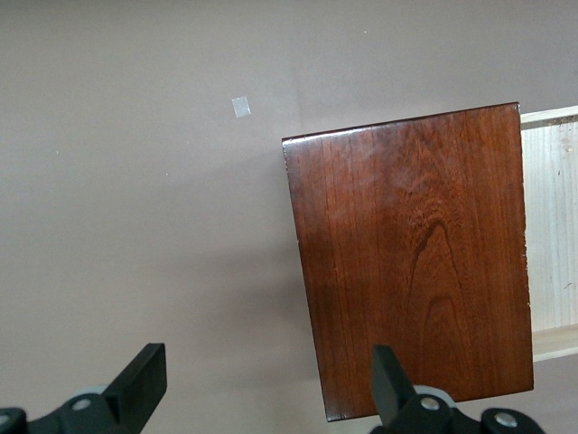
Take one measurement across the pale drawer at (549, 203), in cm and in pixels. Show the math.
True size ≈ 32.0 cm
Opposite edges: (549, 110), (549, 356)
Apparent size = 356 - 110 = 246 px
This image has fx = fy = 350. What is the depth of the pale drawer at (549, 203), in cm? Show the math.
Depth = focal length · true size / apparent size = 350 · 32.0 / 246 = 45.5 cm
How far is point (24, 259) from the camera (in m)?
0.602
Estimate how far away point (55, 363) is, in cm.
63.3
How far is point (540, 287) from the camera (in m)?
0.502
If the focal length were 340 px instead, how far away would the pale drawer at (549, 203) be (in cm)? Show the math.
Depth = focal length · true size / apparent size = 340 · 32.0 / 246 = 44.2 cm
